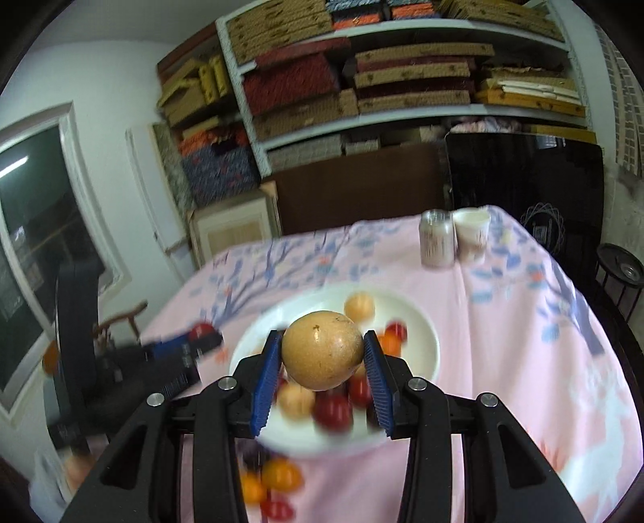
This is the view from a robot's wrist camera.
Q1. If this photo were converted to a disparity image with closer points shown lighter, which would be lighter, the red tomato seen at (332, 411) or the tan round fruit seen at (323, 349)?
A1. The tan round fruit

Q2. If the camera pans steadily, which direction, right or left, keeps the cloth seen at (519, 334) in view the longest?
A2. Right

